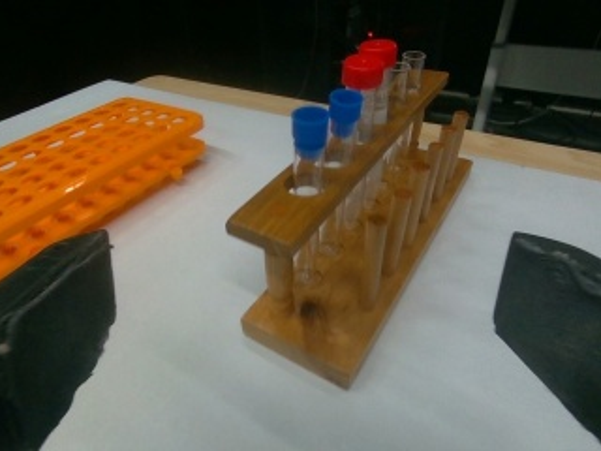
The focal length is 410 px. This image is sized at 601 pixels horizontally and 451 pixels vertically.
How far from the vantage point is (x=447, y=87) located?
2117mm

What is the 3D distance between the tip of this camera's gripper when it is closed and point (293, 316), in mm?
124

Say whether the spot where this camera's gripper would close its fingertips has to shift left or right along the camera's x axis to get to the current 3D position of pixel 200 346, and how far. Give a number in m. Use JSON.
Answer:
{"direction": "left", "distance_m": 0.056}

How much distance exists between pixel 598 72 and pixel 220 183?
1549mm

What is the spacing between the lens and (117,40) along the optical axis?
1329mm

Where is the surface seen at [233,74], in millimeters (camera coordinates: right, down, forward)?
(-273, -613, 1633)

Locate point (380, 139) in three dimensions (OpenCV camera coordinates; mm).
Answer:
(46, -50, 243)

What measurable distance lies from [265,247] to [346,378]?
3.15 inches

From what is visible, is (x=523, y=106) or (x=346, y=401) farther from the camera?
(x=523, y=106)

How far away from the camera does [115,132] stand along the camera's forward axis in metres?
0.36

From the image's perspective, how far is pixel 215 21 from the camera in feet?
5.03

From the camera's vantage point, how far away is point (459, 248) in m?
0.29

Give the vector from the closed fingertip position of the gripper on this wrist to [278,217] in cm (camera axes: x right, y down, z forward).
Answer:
(-0.8, -1.0, 7.2)

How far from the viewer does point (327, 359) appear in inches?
8.15

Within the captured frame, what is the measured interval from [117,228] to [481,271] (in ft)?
0.89

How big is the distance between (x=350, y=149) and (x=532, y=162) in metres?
0.29

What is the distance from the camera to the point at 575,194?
343 millimetres

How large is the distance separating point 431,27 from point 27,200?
5.412ft

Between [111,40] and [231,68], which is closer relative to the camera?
[111,40]

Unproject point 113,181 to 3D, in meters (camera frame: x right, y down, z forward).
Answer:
(-0.161, -0.038, 0.337)

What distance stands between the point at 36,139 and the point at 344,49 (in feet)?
5.59

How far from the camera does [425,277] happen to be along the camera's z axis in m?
0.27

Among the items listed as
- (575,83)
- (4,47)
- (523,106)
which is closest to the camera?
(4,47)

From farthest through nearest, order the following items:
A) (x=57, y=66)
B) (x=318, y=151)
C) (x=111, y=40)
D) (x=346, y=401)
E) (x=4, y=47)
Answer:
(x=111, y=40) > (x=57, y=66) > (x=4, y=47) > (x=346, y=401) > (x=318, y=151)

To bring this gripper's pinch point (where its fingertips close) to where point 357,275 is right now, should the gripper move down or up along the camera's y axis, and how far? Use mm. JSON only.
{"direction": "down", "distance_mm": 24}

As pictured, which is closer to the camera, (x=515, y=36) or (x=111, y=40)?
(x=111, y=40)

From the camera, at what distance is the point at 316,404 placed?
0.20 metres
